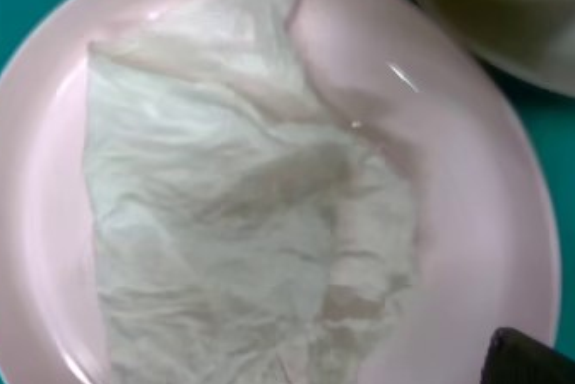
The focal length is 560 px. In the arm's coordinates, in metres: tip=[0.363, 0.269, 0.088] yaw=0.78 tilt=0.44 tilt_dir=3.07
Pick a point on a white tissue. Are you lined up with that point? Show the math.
White tissue: pixel (252, 206)
Going straight down, the gripper lands at: (291, 244)
Offset right in the image ≈ -0.012 m
Offset up in the image ≈ 0.011 m
Image right, in the arm's axes = (cos(yaw), sin(yaw)) = (cos(0.78), sin(0.78)) = (0.711, 0.703)
Image up, in the arm's axes = (-sin(yaw), cos(yaw)) = (-0.703, 0.711)
Move = offset right * image right + offset up * image up = -0.012 * (0.711, 0.703) + 0.011 * (-0.703, 0.711) = (-0.016, -0.001) m
New position = tip + move = (0.363, 0.269) + (-0.016, -0.001) = (0.347, 0.268) m
Length of the move = sqrt((-0.016)^2 + (-0.001)^2) = 0.016 m
Lined up (within 0.02 m)? 0.016 < 0.02, so yes
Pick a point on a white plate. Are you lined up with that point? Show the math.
White plate: pixel (438, 114)
Going straight down, the gripper lands at: (291, 244)
Offset right in the image ≈ 0.039 m
Offset up in the image ≈ 0.040 m
Image right, in the arm's axes = (cos(yaw), sin(yaw)) = (cos(0.78), sin(0.78)) = (0.711, 0.703)
Image up, in the arm's axes = (-sin(yaw), cos(yaw)) = (-0.703, 0.711)
Move = offset right * image right + offset up * image up = 0.039 * (0.711, 0.703) + 0.040 * (-0.703, 0.711) = (0.000, 0.056) m
New position = tip + move = (0.363, 0.269) + (0.000, 0.056) = (0.363, 0.325) m
Length of the move = sqrt(0.000^2 + 0.056^2) = 0.056 m
Lined up (within 0.02 m)? 0.056 >= 0.02, so no
